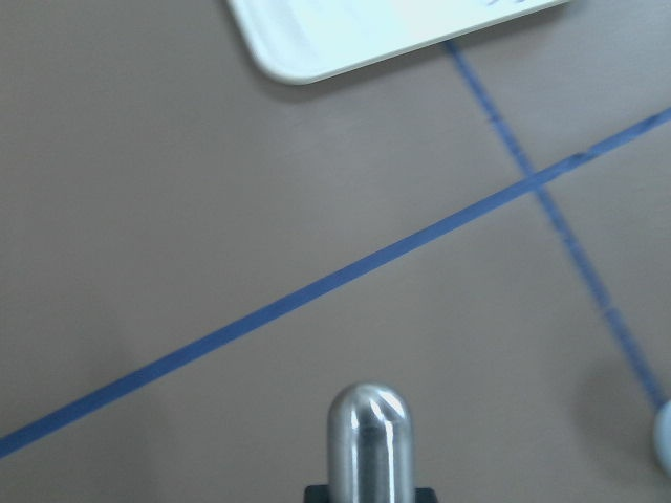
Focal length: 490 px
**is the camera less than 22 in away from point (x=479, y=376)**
Yes

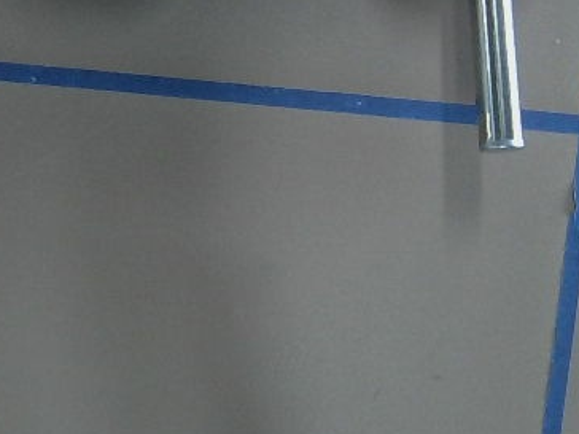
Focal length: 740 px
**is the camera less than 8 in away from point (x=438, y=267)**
No

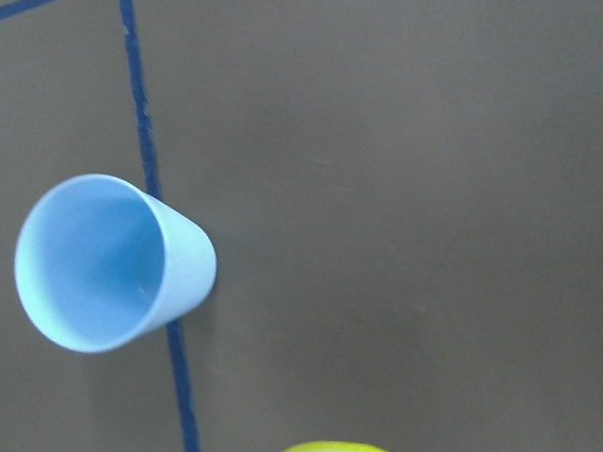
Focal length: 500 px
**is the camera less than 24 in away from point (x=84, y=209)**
Yes

